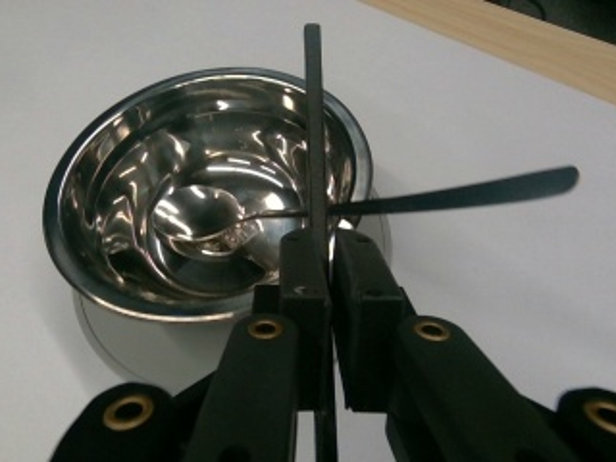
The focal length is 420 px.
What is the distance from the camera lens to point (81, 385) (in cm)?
17.6

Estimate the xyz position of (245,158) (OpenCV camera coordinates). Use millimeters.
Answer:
(-34, -39, 223)

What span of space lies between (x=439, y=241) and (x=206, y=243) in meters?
0.116

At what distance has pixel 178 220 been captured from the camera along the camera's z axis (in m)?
0.210

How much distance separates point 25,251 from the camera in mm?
216

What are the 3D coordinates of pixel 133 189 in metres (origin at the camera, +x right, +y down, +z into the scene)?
(-0.087, -0.021, 0.205)

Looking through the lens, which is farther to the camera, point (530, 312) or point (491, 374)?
point (530, 312)

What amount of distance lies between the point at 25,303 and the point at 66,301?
2.1cm

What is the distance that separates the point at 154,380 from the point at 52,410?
46 millimetres

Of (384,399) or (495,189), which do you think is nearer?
(384,399)

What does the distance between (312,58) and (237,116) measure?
0.284 feet

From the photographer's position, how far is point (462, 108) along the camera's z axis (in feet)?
0.870

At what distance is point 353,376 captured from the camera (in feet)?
0.248

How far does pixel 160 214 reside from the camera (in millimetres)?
209

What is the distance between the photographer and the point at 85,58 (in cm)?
31.4

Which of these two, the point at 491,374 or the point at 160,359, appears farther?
the point at 160,359

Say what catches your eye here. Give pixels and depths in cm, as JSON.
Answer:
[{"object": "steel bowl", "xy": [97, 193], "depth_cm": 18.8}, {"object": "thin black stick", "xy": [312, 124], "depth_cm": 12.0}]

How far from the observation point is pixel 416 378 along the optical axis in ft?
0.203
